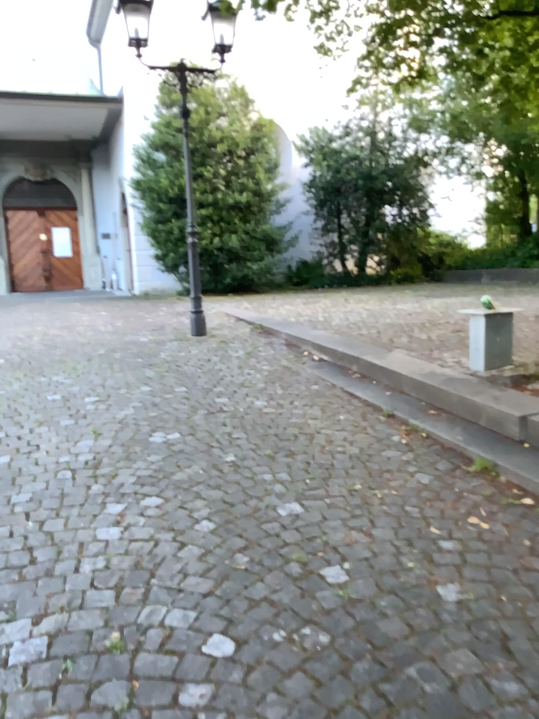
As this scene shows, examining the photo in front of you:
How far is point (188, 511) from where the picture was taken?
103 inches

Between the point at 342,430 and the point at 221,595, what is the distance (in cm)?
184

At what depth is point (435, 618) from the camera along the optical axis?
6.15ft

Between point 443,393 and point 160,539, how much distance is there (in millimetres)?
2230

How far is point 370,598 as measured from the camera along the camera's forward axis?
199cm

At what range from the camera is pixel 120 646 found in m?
1.77

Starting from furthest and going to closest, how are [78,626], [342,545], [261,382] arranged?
[261,382] > [342,545] > [78,626]

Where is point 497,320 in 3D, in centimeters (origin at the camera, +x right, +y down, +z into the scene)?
(161, -22, 416)

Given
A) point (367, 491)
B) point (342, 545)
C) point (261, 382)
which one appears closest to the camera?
point (342, 545)

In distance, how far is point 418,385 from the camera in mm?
4160

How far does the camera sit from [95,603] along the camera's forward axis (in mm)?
1983

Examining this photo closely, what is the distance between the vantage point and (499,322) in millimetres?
4160

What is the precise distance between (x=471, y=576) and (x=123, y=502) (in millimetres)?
1520

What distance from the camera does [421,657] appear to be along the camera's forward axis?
1.70m

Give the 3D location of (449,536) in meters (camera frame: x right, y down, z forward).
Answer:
(0.73, 0.74, 2.38)

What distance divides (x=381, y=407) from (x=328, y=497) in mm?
1532

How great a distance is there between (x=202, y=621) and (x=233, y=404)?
2431 millimetres

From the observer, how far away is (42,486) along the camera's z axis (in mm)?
2928

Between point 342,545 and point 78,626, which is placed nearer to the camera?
point 78,626

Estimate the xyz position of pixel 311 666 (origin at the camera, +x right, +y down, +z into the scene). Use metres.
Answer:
(0.12, 0.89, 1.68)

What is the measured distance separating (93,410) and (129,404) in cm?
26
